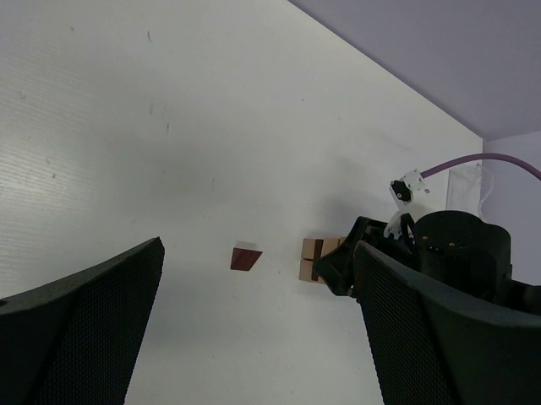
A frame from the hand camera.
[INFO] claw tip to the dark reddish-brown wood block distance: 29.8cm
